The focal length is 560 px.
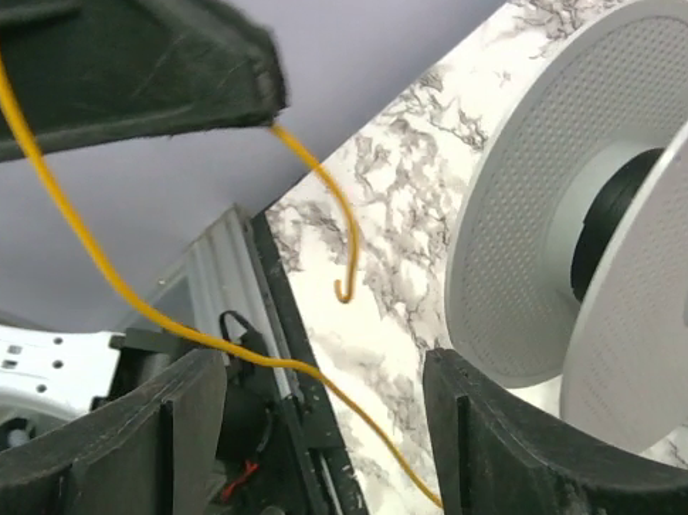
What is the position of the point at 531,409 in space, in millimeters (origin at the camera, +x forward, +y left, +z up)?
(98, -33, -27)

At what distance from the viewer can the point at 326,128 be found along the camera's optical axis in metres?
0.645

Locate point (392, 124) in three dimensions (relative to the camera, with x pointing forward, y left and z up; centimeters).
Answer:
(57.7, -4.9, 13.5)

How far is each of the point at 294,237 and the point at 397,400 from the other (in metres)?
0.233

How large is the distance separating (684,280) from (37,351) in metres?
0.378

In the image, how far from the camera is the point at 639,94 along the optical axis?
248 mm

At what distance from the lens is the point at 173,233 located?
0.684 meters

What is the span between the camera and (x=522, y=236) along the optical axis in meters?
0.245

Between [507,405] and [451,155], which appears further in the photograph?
[451,155]

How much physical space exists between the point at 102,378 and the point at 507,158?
29.8 centimetres

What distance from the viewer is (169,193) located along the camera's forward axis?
2.123ft

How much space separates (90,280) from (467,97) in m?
0.494

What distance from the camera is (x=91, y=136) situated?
0.109 m

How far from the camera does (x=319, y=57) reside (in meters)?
0.591

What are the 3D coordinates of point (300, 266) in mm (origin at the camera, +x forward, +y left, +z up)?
(560, 44, -9)

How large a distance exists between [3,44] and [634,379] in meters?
0.233

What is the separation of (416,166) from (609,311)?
14.13 inches

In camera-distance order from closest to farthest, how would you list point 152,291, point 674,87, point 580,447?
point 580,447 → point 674,87 → point 152,291

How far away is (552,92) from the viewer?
0.715 ft

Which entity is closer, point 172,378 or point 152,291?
point 172,378

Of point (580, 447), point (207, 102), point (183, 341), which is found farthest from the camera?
point (183, 341)

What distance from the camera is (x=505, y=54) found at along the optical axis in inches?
20.69

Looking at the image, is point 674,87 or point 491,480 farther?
point 674,87
